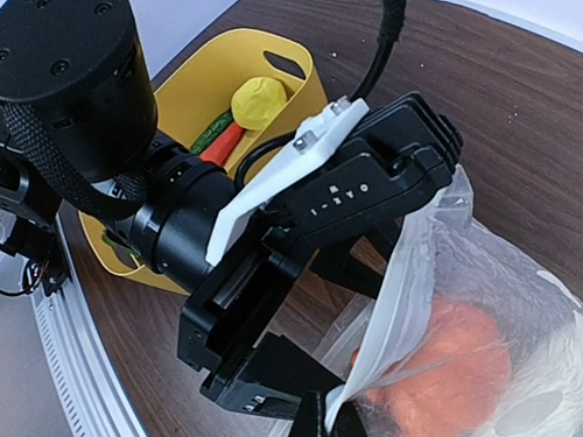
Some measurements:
[INFO] depth reading for the point at 12,166: 16.0 centimetres
[INFO] depth reading for the point at 392,99: 45.9 centimetres
[INFO] depth reading for the point at 518,168: 35.3 centimetres
[INFO] depth reading for the point at 25,347: 57.5 centimetres
[INFO] depth reading for the point at 217,29: 72.9 centimetres
[INFO] depth reading for the point at 217,9: 79.2 centimetres
[INFO] depth reading for the point at 441,8: 49.4 centimetres
